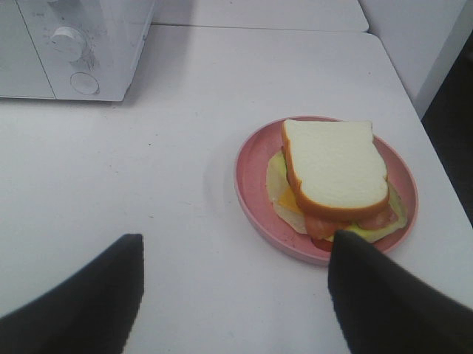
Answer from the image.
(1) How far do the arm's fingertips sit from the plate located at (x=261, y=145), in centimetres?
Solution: approximately 35.6 cm
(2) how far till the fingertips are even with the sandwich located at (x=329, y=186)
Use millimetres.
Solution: approximately 245 mm
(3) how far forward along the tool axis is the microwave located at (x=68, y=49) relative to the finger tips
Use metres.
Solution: approximately 0.349 m
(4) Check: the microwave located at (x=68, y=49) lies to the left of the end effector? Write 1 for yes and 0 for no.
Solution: 1
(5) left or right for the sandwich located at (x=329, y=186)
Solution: right
